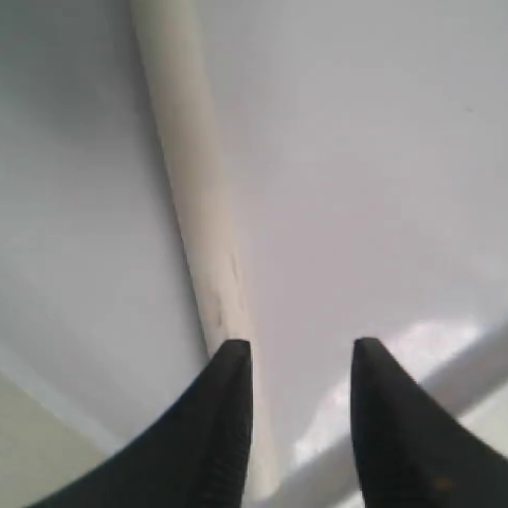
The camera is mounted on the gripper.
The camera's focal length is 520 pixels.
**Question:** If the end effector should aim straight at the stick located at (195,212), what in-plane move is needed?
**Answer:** Left by 3.0 centimetres, up by 2.9 centimetres

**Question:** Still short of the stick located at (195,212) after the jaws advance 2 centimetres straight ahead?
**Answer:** Yes

